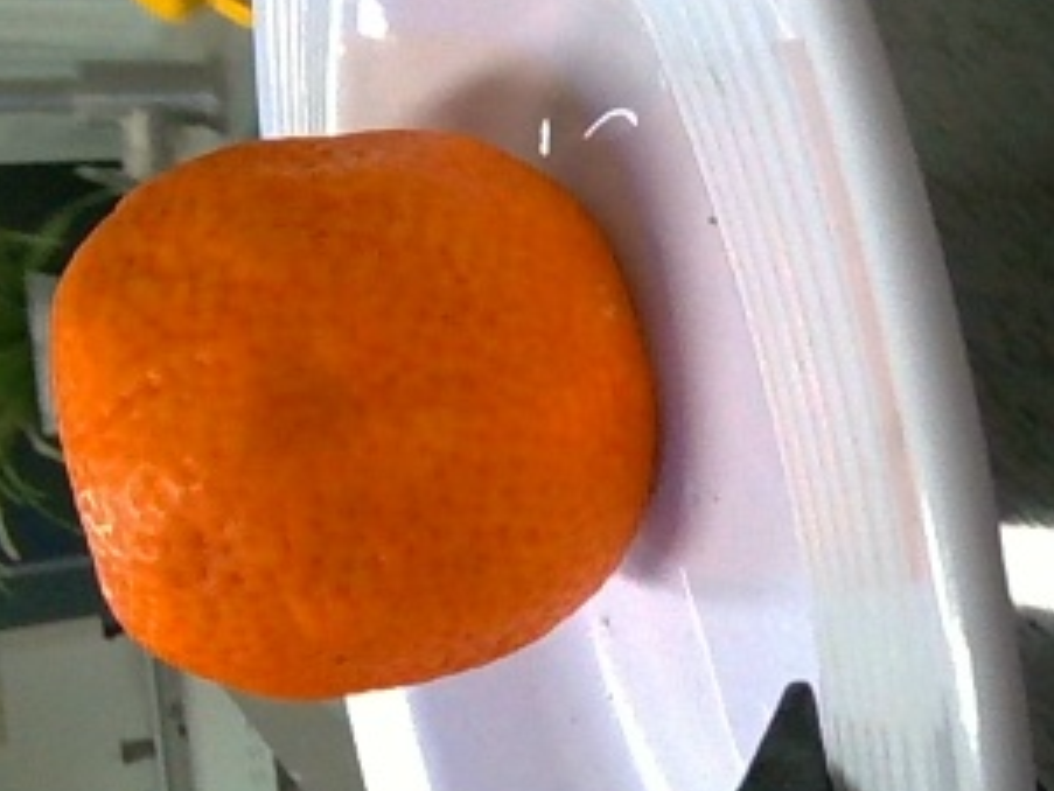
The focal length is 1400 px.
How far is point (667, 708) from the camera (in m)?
0.176
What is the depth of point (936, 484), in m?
0.064
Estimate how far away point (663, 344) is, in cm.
15.8
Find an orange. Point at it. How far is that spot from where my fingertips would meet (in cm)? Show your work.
Where the fingertips would meet: pixel (832, 725), depth ≈ 10.0 cm
Orange: pixel (358, 411), depth ≈ 13.5 cm
Forward = object depth − fingertip depth = 13.5 − 10.0 = 3.5 cm
Right of the fingertips ≈ -4.3 cm
Down from the fingertips ≈ -2.3 cm
Distance = √(forward² + right² + down²) = √(3.5² + (-4.3)² + (-2.3)²) = 6.0 cm
